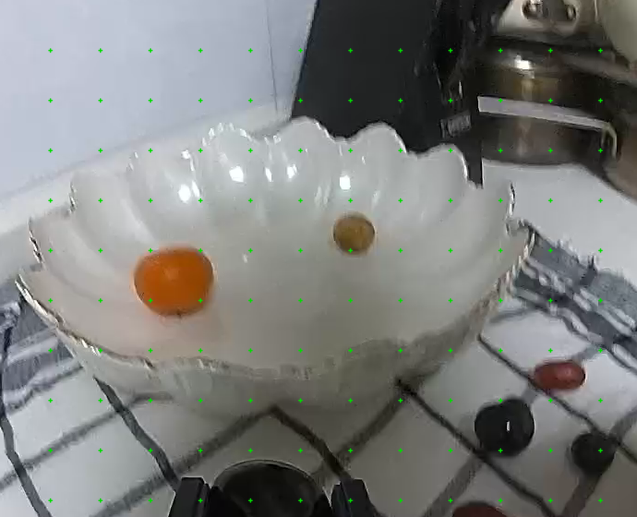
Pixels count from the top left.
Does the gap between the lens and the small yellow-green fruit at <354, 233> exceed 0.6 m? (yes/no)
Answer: No
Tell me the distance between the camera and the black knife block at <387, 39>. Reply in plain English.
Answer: 0.396 m.
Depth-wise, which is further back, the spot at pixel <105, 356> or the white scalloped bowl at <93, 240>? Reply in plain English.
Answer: the white scalloped bowl at <93, 240>
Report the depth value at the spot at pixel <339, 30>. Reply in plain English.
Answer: Approximately 0.424 m.
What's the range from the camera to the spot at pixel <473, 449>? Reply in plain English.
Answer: The camera is 0.250 m from the spot at pixel <473, 449>.
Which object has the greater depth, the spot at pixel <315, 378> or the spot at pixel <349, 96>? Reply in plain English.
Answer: The spot at pixel <349, 96>.
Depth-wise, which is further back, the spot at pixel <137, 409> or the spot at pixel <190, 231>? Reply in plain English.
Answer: It would be the spot at pixel <190, 231>.
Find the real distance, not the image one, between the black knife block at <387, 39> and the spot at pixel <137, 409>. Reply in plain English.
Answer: I'd say 0.305 m.
